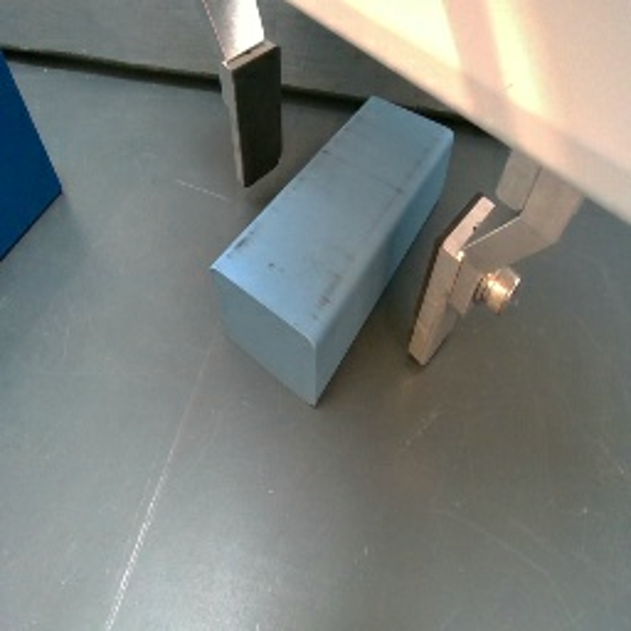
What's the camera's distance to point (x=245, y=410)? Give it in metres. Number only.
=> 0.122
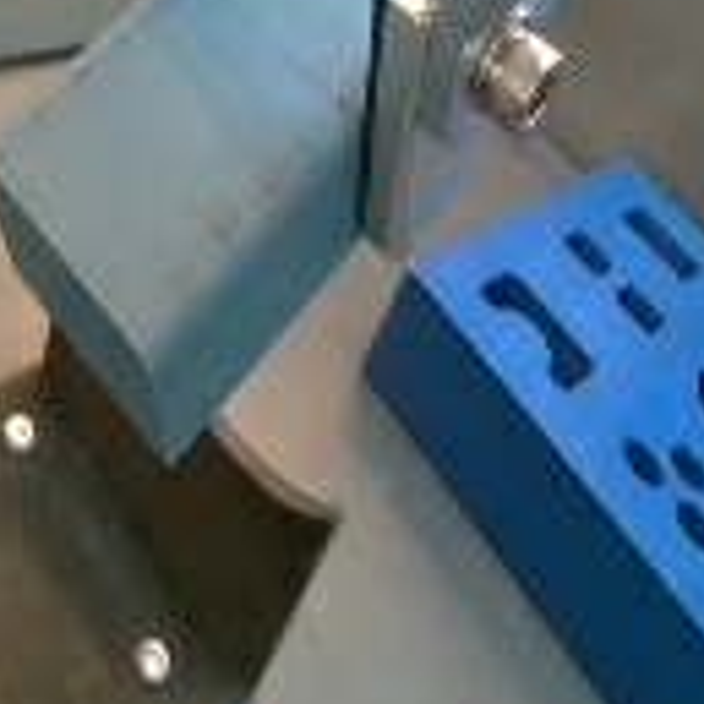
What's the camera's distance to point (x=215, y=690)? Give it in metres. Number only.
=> 0.272
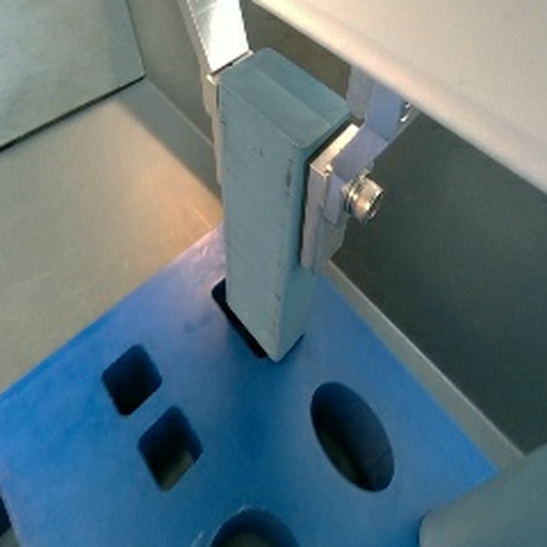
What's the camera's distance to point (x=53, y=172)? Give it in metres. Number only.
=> 0.295
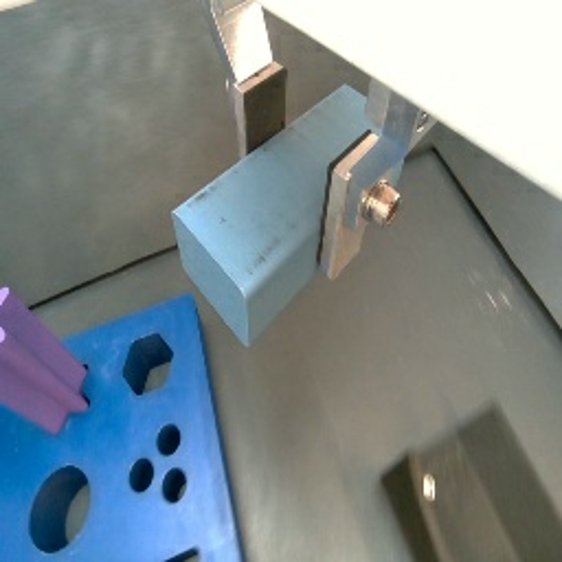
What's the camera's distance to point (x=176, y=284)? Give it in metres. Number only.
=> 0.385
